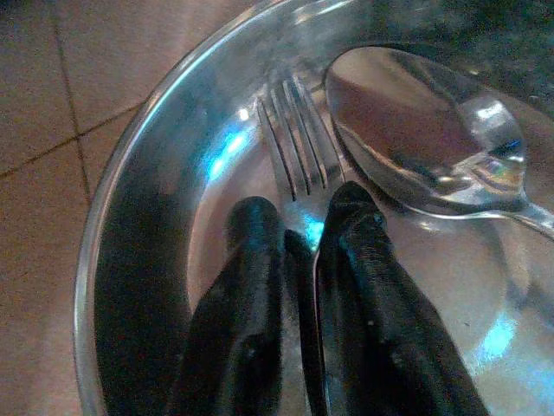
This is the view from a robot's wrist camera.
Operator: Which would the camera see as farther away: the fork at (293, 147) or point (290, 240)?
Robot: the fork at (293, 147)
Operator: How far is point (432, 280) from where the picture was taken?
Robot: 0.11 meters
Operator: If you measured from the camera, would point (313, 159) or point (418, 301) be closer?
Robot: point (418, 301)
